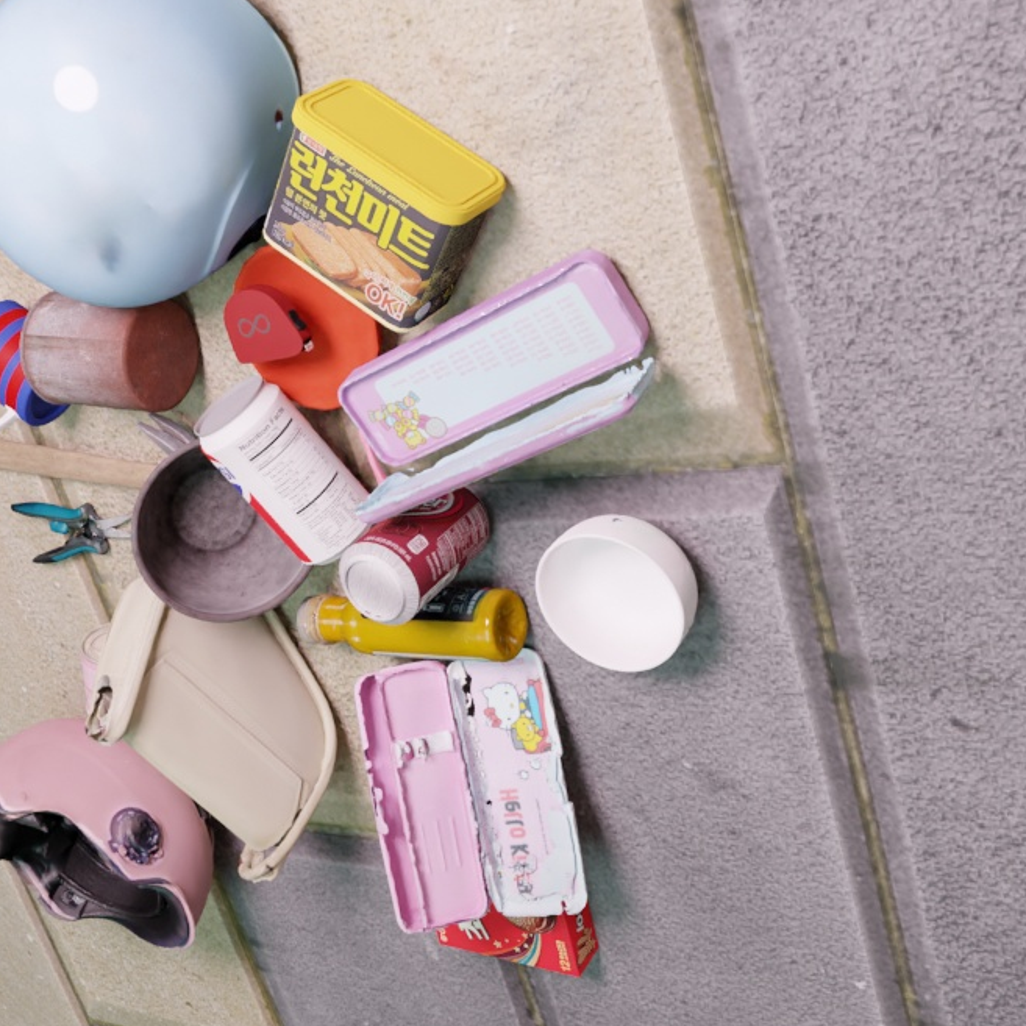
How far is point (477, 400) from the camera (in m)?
0.853
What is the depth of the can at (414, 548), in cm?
99.1
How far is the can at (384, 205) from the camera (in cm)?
90.9
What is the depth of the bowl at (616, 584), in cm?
94.8
